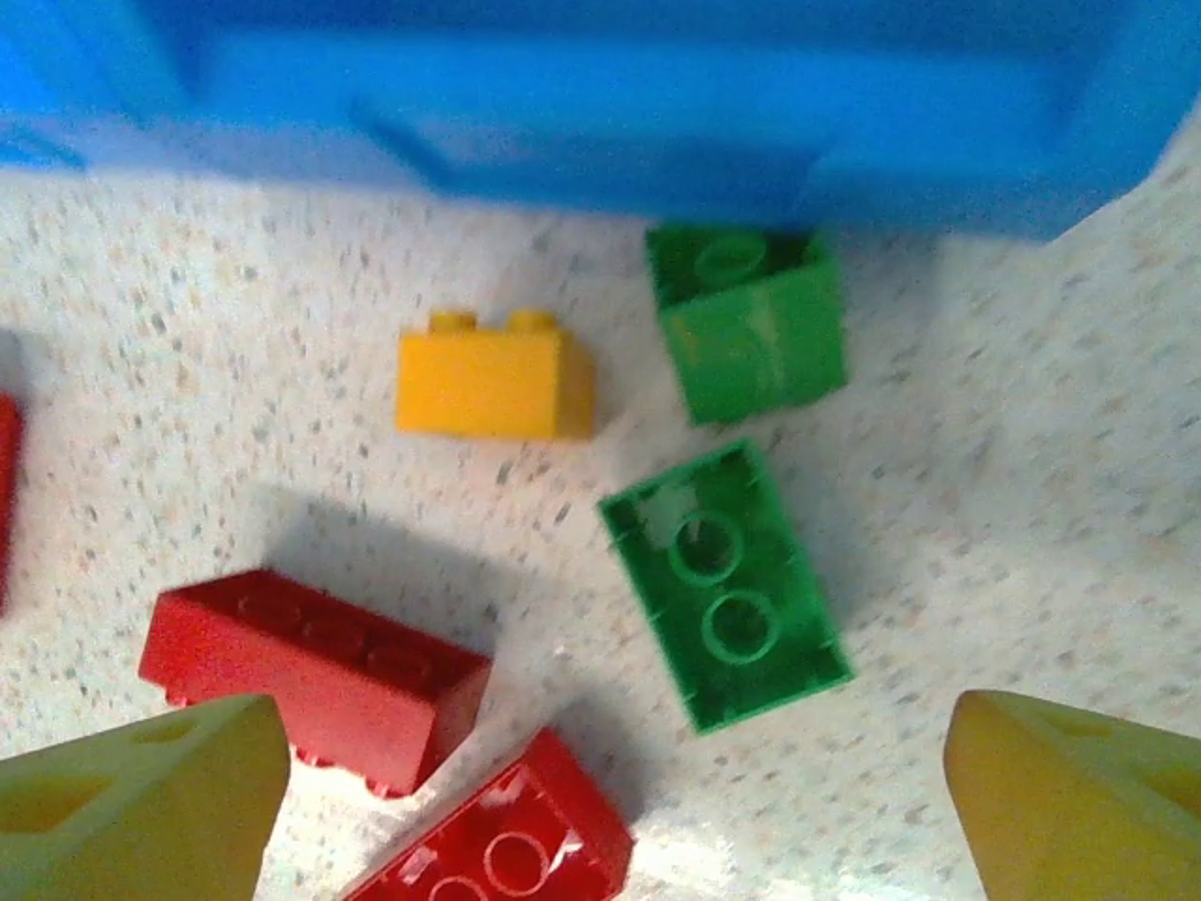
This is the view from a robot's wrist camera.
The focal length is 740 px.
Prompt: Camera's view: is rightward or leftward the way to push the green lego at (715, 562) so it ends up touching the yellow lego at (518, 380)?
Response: Leftward

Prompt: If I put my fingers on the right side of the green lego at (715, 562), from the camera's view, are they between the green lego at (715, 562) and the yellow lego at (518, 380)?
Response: No

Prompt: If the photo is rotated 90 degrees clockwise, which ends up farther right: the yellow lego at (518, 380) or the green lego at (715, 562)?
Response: The yellow lego

